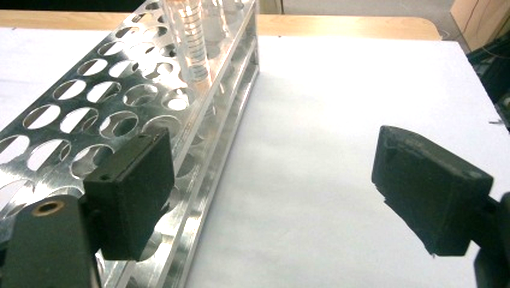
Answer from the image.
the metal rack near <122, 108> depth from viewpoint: 140 mm.
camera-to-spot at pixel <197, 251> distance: 162 mm.
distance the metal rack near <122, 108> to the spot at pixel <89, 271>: 111 mm.
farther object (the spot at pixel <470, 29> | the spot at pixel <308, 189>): The spot at pixel <470, 29>.
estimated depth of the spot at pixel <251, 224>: 171 mm.
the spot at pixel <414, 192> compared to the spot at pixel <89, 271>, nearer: The spot at pixel <89, 271>.
